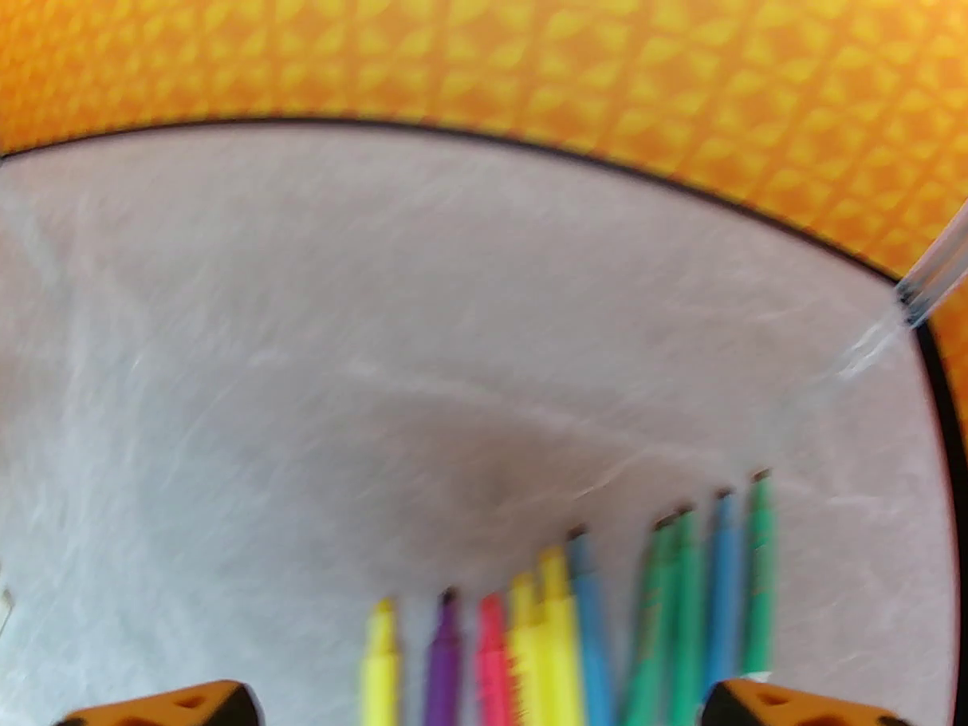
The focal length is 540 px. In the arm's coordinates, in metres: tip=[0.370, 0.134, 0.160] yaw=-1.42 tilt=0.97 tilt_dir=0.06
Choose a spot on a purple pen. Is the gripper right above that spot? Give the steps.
Purple pen: pixel (442, 659)
Spot straight below the gripper: (432, 703)
Error right in the image: about 0.004 m
Error up in the image: about 0.022 m
Image right, in the arm's axes = (cos(yaw), sin(yaw)) = (cos(-1.42), sin(-1.42)) = (0.150, -0.989)
Image up, in the arm's axes = (-sin(yaw), cos(yaw)) = (0.989, 0.150)
Move = error right * image right + error up * image up = 0.004 * (0.150, -0.989) + 0.022 * (0.989, 0.150) = (0.022, -0.001) m
Goal = tip + move = (0.370, 0.134) + (0.022, -0.001) = (0.392, 0.133) m
Distance to move = sqrt(0.022^2 + (-0.001)^2) = 0.022 m
Lined up (within 0.02 m)? 0.022 >= 0.02, so no
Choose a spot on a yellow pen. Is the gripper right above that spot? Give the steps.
Yellow pen: pixel (379, 673)
Spot straight below the gripper: (432, 703)
Error right in the image: about -0.024 m
Error up in the image: about 0.014 m
Image right, in the arm's axes = (cos(yaw), sin(yaw)) = (cos(-1.42), sin(-1.42)) = (0.150, -0.989)
Image up, in the arm's axes = (-sin(yaw), cos(yaw)) = (0.989, 0.150)
Move = error right * image right + error up * image up = -0.024 * (0.150, -0.989) + 0.014 * (0.989, 0.150) = (0.010, 0.026) m
Goal = tip + move = (0.370, 0.134) + (0.010, 0.026) = (0.380, 0.160) m
Distance to move = sqrt(0.010^2 + 0.026^2) = 0.028 m
Lined up (within 0.02 m)? 0.028 >= 0.02, so no
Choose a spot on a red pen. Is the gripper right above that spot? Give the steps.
Red pen: pixel (492, 662)
Spot straight below the gripper: (432, 703)
Error right in the image: about 0.026 m
Error up in the image: about 0.019 m
Image right, in the arm's axes = (cos(yaw), sin(yaw)) = (cos(-1.42), sin(-1.42)) = (0.150, -0.989)
Image up, in the arm's axes = (-sin(yaw), cos(yaw)) = (0.989, 0.150)
Move = error right * image right + error up * image up = 0.026 * (0.150, -0.989) + 0.019 * (0.989, 0.150) = (0.023, -0.023) m
Goal = tip + move = (0.370, 0.134) + (0.023, -0.023) = (0.393, 0.111) m
Distance to move = sqrt(0.023^2 + (-0.023)^2) = 0.033 m
Lined up (within 0.02 m)? 0.033 >= 0.02, so no
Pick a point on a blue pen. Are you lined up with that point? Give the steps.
Blue pen: pixel (599, 693)
Spot straight below the gripper: (432, 703)
Error right in the image: about 0.074 m
Error up in the image: about 0.002 m
Image right, in the arm's axes = (cos(yaw), sin(yaw)) = (cos(-1.42), sin(-1.42)) = (0.150, -0.989)
Image up, in the arm's axes = (-sin(yaw), cos(yaw)) = (0.989, 0.150)
Move = error right * image right + error up * image up = 0.074 * (0.150, -0.989) + 0.002 * (0.989, 0.150) = (0.013, -0.073) m
Goal = tip + move = (0.370, 0.134) + (0.013, -0.073) = (0.383, 0.061) m
Distance to move = sqrt(0.013^2 + (-0.073)^2) = 0.074 m
Lined up (within 0.02 m)? 0.074 >= 0.02, so no
